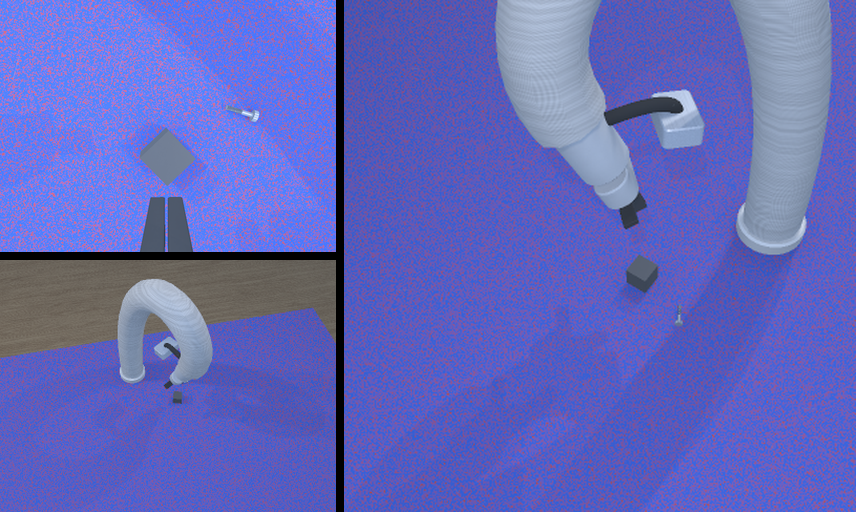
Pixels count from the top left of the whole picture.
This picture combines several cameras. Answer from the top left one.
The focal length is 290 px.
Is the bolt sitting left or right of the fingertips? Reply in plain English.
That's right.

Tell me how far the end effector's fingertips are from the cube. Reply in plain English.
Looks like 4.4 in.

Estimate the camera's range to the bolt. Reply in plain English.
Estimated at 9.4 in.

